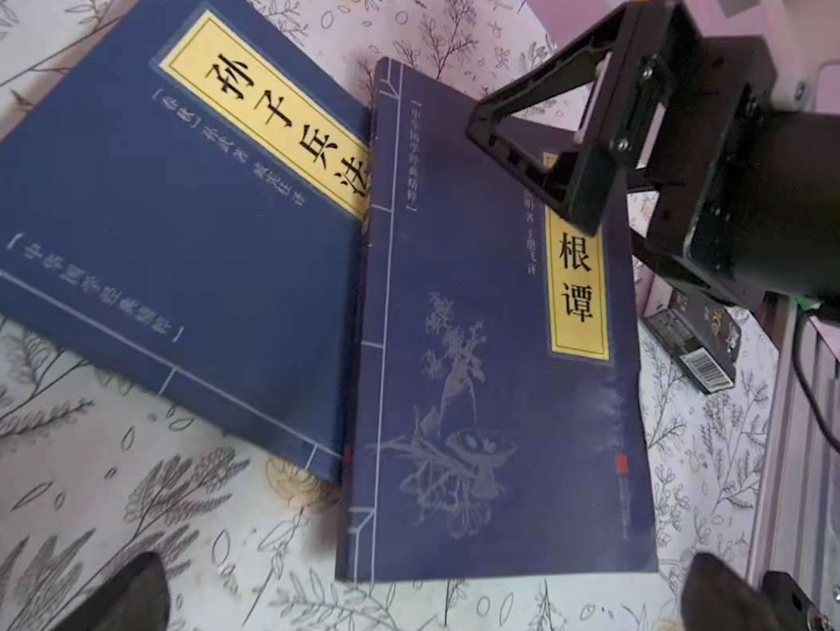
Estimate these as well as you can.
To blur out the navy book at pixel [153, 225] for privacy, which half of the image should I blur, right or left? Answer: left
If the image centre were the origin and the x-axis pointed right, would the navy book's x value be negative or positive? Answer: negative
